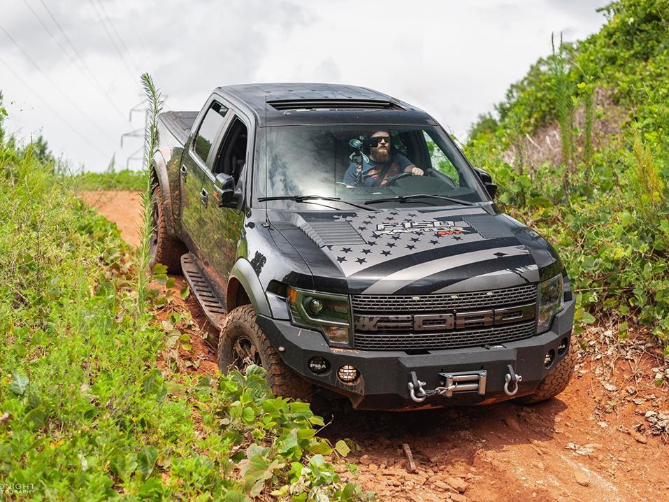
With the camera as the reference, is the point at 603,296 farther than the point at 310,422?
Yes

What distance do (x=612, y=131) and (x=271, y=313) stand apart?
786 cm

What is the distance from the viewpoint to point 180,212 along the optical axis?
303 inches

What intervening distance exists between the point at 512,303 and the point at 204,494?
7.12 feet

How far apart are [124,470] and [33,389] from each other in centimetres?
69

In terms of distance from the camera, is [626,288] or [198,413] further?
[626,288]

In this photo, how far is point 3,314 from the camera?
15.7ft

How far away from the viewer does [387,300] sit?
4.76 metres

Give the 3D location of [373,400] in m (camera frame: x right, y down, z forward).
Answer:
(0.22, 0.85, 4.78)

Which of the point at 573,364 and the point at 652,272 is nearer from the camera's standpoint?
the point at 573,364

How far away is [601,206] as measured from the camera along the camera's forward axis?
7.94 m

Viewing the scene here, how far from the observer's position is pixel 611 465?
17.8ft

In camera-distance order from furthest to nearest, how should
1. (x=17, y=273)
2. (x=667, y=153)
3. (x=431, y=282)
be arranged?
(x=667, y=153) > (x=17, y=273) > (x=431, y=282)

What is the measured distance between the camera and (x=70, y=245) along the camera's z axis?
722 centimetres

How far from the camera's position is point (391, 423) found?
562 cm

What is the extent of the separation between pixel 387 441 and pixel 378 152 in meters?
2.07

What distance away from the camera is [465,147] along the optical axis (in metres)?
10.4

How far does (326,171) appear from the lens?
5.84m

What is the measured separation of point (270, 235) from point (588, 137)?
13.5 ft

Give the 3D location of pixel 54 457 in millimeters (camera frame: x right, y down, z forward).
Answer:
(-1288, 952, 3901)

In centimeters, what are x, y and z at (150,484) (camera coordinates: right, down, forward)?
(-83, 105, 381)

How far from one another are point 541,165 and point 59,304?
5.49 meters

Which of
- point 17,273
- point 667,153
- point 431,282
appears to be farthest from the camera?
point 667,153
